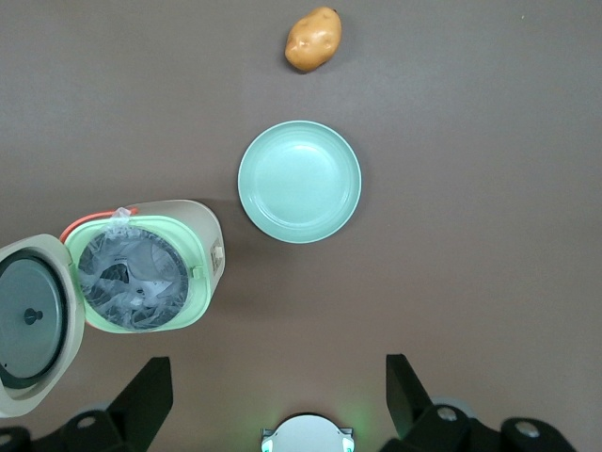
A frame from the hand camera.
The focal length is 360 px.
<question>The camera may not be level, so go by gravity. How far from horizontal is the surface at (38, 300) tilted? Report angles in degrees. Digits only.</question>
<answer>88</answer>
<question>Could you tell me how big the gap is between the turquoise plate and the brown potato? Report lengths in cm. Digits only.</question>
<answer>7</answer>
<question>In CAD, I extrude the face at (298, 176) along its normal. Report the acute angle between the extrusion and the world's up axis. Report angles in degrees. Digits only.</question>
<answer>1</answer>
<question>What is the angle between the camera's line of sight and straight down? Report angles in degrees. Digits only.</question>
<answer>15</answer>
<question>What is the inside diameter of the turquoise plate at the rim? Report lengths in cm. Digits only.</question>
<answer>18</answer>
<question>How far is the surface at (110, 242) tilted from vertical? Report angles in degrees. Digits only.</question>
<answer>83</answer>
